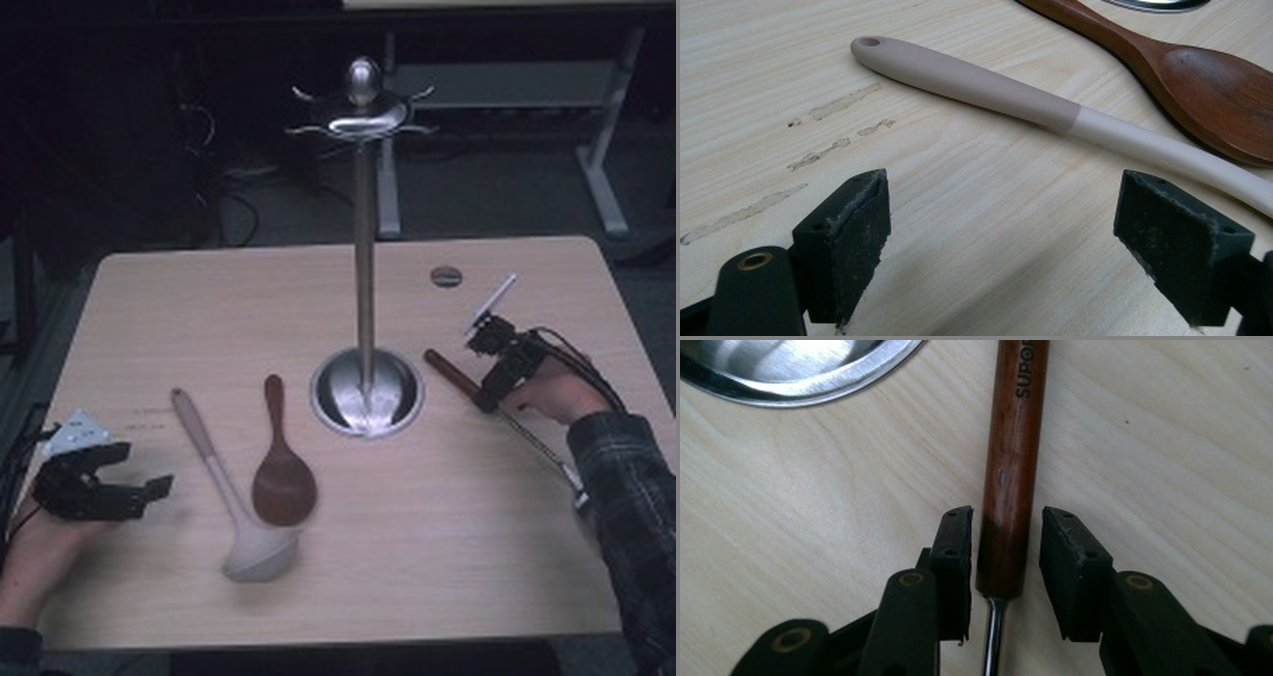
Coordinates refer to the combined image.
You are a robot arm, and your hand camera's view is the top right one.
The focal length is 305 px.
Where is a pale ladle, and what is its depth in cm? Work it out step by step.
Location: (974, 80)
Endpoints: (1060, 133), (1071, 102)
Apparent size = √((1071 − 1060)² + (133 − 102)²) = 33 px
True size ≈ 1.5 cm
Depth = focal length × true size / apparent size = 305 × 1.5 / 33 = 13.9 cm
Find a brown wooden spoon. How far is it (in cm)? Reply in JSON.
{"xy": [1218, 90], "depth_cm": 17.3}
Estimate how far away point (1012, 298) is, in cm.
11.5
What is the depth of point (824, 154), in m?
0.14
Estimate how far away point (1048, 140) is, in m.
0.16
